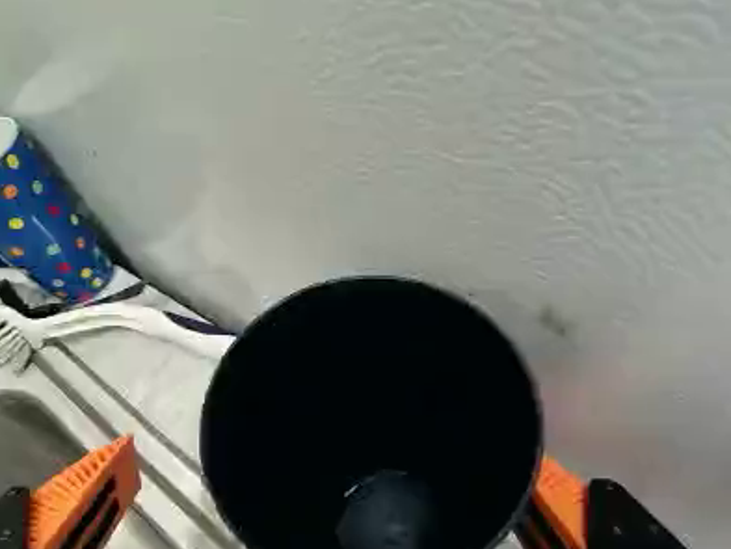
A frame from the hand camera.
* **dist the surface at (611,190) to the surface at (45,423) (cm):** 41.7
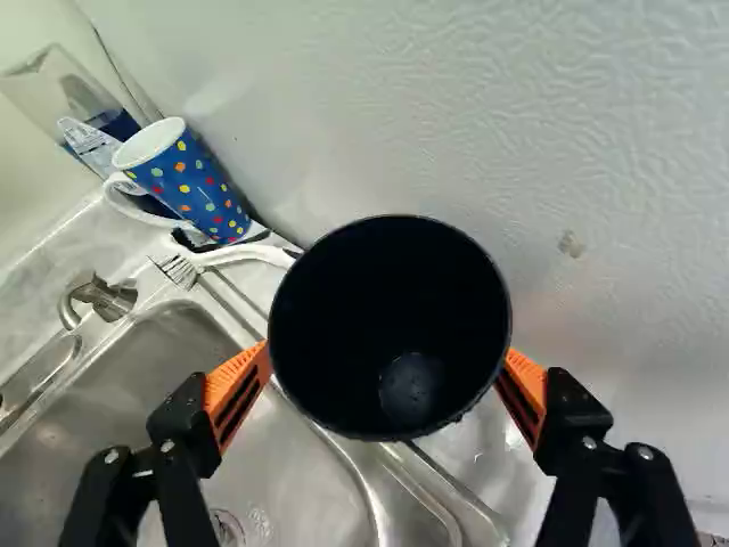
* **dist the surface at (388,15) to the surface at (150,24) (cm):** 22.7
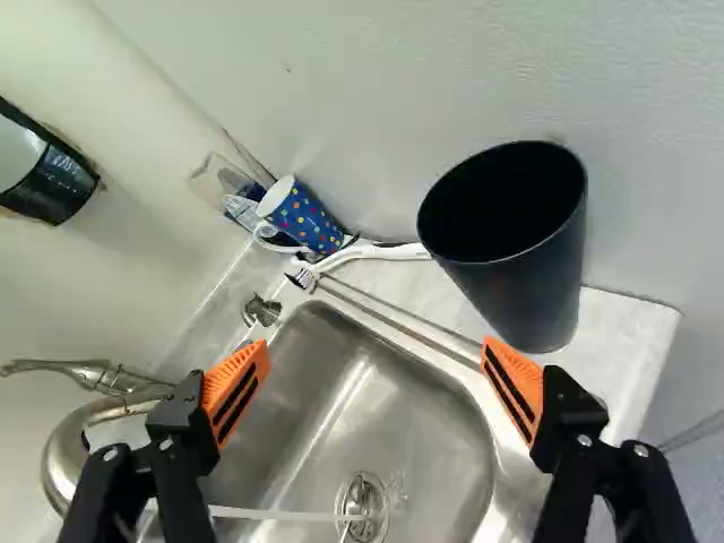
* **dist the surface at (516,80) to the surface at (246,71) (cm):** 26.6
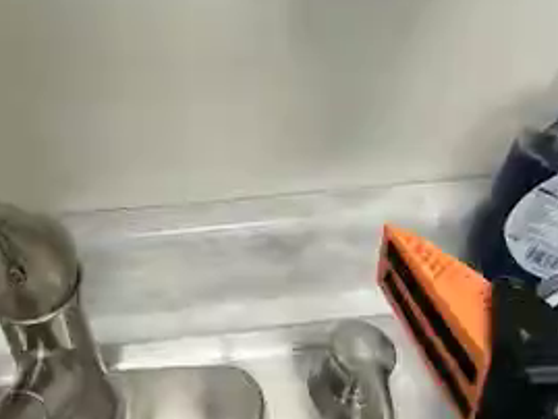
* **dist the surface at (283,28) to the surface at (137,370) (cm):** 26.5
